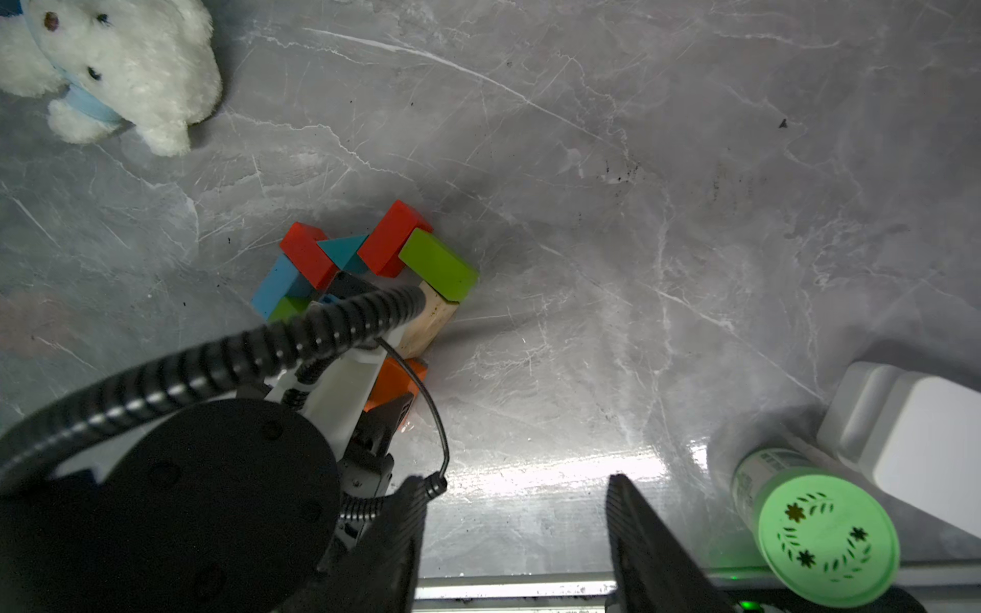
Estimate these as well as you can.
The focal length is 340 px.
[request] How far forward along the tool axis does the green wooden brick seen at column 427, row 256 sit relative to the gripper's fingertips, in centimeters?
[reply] About 21.2 cm
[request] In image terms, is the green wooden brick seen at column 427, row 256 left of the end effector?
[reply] Yes
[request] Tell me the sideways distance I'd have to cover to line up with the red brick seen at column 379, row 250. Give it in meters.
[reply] 0.108 m to the left
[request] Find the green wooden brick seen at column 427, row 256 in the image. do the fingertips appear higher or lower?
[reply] Lower
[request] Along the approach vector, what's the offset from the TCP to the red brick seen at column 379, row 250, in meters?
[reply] About 0.225 m
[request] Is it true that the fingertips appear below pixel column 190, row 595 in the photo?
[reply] No
